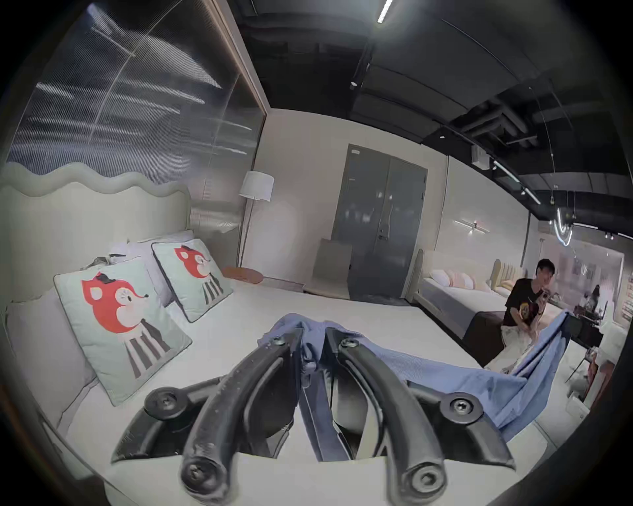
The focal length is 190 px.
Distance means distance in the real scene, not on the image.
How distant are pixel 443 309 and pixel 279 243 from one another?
2.535m

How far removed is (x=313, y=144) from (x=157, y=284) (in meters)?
2.720

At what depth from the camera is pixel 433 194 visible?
2.759 metres

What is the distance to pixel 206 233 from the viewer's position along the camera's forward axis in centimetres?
166.2

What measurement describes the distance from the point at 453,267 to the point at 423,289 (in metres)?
0.802

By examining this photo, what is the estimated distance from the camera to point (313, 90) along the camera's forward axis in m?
2.381

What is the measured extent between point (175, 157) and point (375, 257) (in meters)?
2.863

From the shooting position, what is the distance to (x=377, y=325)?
1.033m

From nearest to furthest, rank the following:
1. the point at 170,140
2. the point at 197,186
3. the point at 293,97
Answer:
the point at 170,140
the point at 197,186
the point at 293,97

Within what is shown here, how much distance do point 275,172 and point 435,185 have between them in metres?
2.697

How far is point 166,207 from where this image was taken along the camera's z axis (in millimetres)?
933

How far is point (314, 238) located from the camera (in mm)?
2838

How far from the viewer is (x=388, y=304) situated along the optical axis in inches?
109.86

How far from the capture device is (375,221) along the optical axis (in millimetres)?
2828

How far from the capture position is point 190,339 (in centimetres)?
58.2

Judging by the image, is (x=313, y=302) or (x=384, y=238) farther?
(x=384, y=238)

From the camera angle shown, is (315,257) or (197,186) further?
(315,257)

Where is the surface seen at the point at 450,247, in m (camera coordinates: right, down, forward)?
(2.488, -0.093, 2.911)

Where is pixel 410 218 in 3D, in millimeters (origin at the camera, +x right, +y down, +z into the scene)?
(1548, -558, 2831)

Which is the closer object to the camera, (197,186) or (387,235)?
(197,186)

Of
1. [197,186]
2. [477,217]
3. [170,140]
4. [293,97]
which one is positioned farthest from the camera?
[477,217]

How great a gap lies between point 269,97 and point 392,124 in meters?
2.067

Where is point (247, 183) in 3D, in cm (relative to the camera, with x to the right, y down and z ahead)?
(-75.8, -75.8, 188.4)
